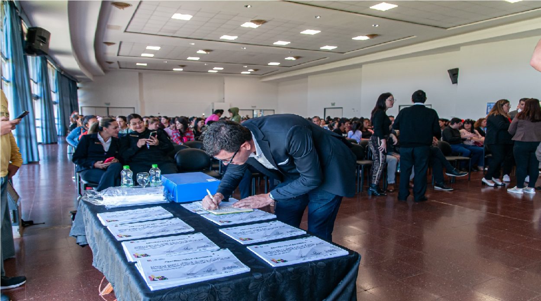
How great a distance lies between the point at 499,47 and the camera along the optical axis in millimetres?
9883

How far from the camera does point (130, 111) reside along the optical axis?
65.5 ft

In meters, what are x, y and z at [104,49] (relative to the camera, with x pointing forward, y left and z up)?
(13.10, 6.07, 3.71)

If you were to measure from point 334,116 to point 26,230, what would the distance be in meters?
15.7

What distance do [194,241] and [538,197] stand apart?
5.79 metres

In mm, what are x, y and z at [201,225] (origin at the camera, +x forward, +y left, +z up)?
(1659, 318, -348)

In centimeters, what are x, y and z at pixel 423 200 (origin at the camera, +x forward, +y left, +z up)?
(507, -217, -71)

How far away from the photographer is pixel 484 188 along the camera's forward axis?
605 cm

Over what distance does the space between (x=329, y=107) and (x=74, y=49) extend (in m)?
11.4

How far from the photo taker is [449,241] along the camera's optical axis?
3.41 metres

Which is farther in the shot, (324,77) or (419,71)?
(324,77)

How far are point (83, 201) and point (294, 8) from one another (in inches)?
286

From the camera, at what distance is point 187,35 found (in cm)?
1106

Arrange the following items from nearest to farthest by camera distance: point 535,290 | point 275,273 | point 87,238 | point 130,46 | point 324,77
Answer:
point 275,273
point 87,238
point 535,290
point 130,46
point 324,77

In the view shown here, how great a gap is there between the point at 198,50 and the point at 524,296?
1298 centimetres

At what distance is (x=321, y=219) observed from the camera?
6.49 feet

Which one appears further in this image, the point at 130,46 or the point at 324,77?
the point at 324,77

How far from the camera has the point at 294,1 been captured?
307 inches

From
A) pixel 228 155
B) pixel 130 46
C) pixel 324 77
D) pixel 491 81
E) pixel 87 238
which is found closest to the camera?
pixel 228 155

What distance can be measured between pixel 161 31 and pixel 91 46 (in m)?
2.98

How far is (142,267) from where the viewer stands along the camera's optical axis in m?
1.14

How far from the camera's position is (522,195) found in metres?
5.44

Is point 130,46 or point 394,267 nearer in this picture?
point 394,267
